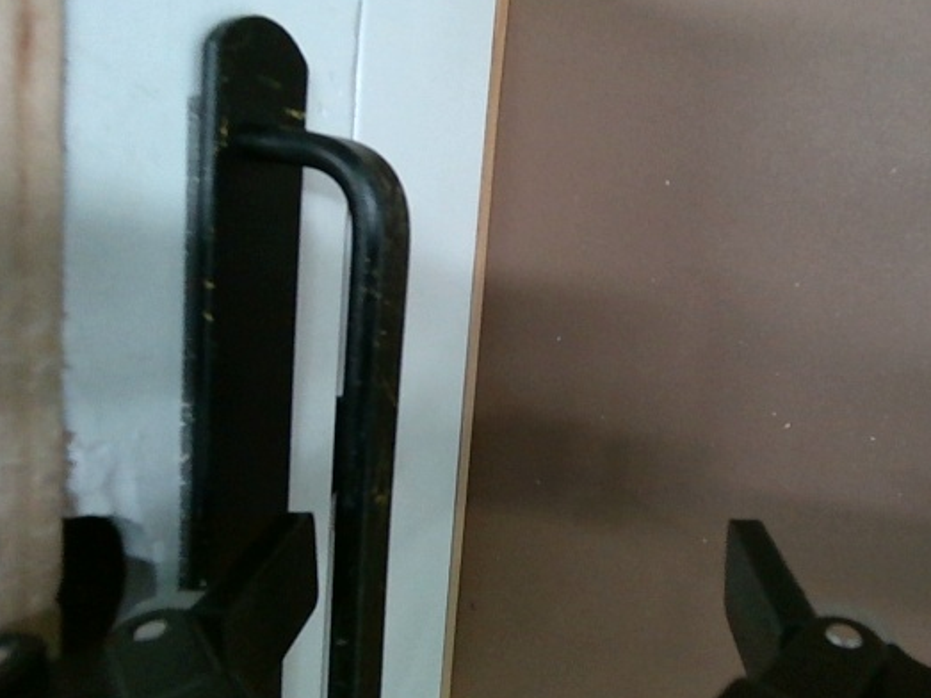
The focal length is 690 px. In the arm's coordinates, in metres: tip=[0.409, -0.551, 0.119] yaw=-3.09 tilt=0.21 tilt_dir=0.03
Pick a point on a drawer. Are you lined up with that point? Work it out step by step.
Drawer: pixel (212, 18)
Spot straight below the gripper: (610, 418)
Error right in the image: about -0.045 m
Error up in the image: about 0.117 m
Image right, in the arm's axes = (cos(yaw), sin(yaw)) = (cos(-3.09), sin(-3.09)) = (-0.999, -0.052)
Image up, in the arm's axes = (-sin(yaw), cos(yaw)) = (0.052, -0.999)
Move = error right * image right + error up * image up = -0.045 * (-0.999, -0.052) + 0.117 * (0.052, -0.999) = (0.051, -0.115) m
New position = tip + move = (0.409, -0.551) + (0.051, -0.115) = (0.460, -0.666) m
Distance to move = sqrt(0.051^2 + (-0.115)^2) = 0.126 m
Lined up (within 0.02 m)? 0.126 >= 0.02, so no
